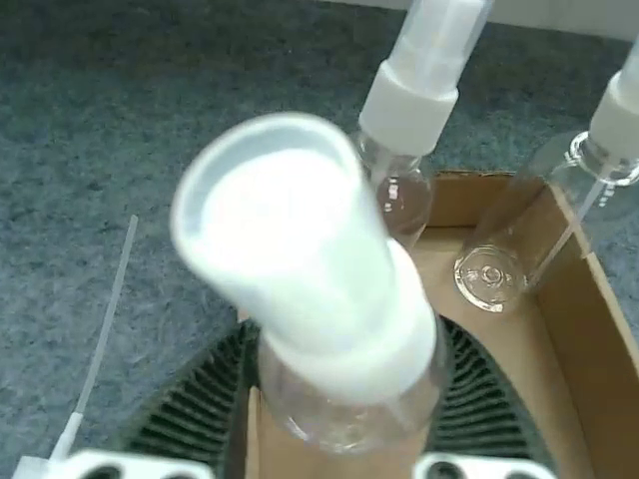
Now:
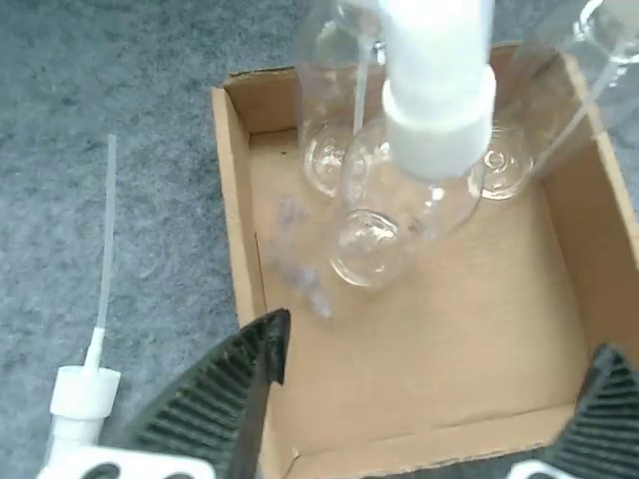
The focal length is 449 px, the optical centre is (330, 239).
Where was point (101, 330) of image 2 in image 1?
[79, 416]
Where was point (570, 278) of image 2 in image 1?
[571, 400]
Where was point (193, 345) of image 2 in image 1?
hidden
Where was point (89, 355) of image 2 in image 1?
[58, 445]
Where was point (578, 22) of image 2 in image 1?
[568, 151]
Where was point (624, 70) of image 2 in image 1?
[612, 192]
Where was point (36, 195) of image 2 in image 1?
[39, 269]
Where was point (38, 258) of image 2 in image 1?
[26, 334]
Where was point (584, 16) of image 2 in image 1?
[573, 147]
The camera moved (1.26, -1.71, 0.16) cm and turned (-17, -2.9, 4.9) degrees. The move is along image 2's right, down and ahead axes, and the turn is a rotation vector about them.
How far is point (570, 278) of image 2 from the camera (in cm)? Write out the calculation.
Match in image 1: (571, 400)
Lens distortion: small
With the camera's turn undone = (571, 400) rotated by (17, 2.9, -4.9) degrees = (595, 242)
Shift in y = 242 - 278 = -36 px
Pixels from centre = 242 - 239 = 3 px
Depth = (focal length * move down - pixels from centre * move ahead) / shift = (449 * (-1.71) - 3 * 0.16) / (-36) = (-767.79 - 0.48) / (-36) = -768.27 / (-36) = 21.3 cm
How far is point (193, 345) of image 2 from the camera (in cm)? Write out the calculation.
Match in image 1: hidden, so can't triangulate
Estimated depth ≈ 19.6 cm
